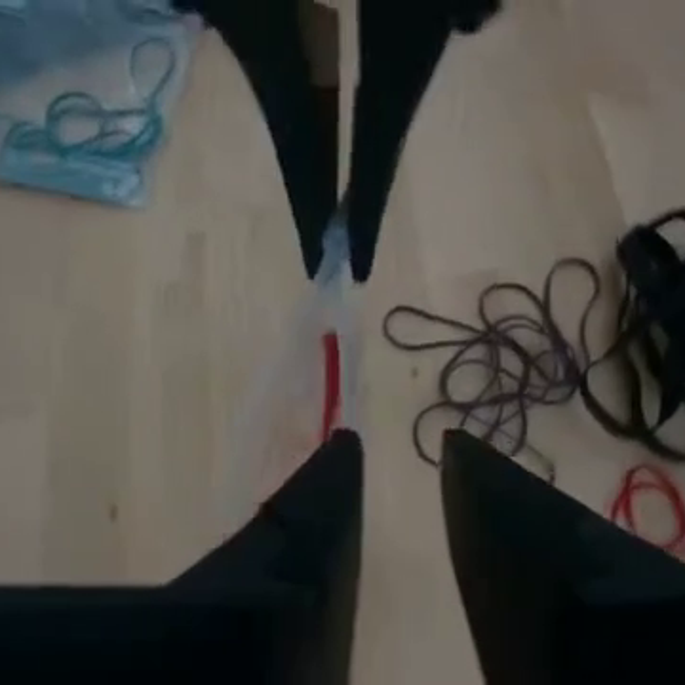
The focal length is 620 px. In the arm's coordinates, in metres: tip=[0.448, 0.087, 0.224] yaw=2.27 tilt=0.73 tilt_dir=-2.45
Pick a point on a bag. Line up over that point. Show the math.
Bag: at (46, 77)
Spot straight below the gripper: (367, 545)
Gap right in the picture ≈ -0.198 m
Gap up in the picture ≈ 0.276 m
Picture right, in the arm's axes = (cos(yaw), sin(yaw)) = (cos(2.27), sin(2.27)) = (-0.644, 0.765)
Picture up, in the arm's axes = (-sin(yaw), cos(yaw)) = (-0.765, -0.644)
Move = gap right · picture right + gap up · picture up = -0.198 · (-0.644, 0.765) + 0.276 · (-0.765, -0.644) = (-0.084, -0.329) m
Target = tip + move = (0.448, 0.087) + (-0.084, -0.329) = (0.364, -0.242) m
Length of the move = √((-0.084)² + (-0.329)²) = 0.340 m
Lined up to begin with (within 0.02 m)? 0.340 ≥ 0.02, so no
